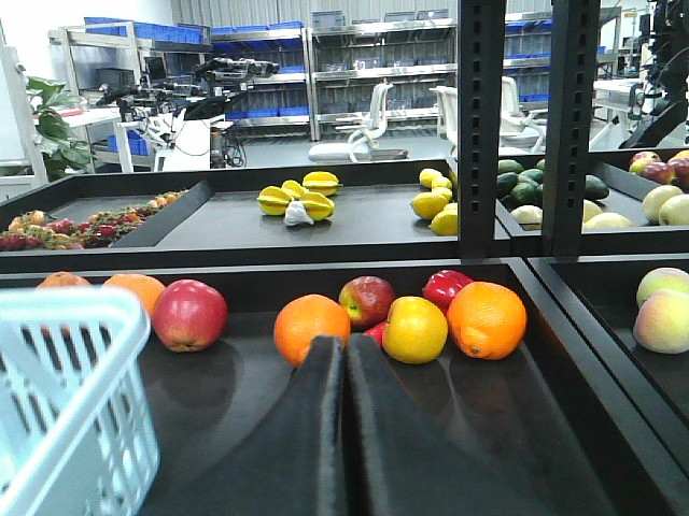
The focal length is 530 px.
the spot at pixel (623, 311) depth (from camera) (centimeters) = 75
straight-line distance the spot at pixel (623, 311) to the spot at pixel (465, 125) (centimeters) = 34
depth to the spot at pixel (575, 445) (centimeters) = 51
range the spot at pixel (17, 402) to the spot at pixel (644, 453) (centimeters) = 53
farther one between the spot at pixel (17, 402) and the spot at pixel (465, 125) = spot at pixel (465, 125)
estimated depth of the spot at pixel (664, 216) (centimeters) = 101
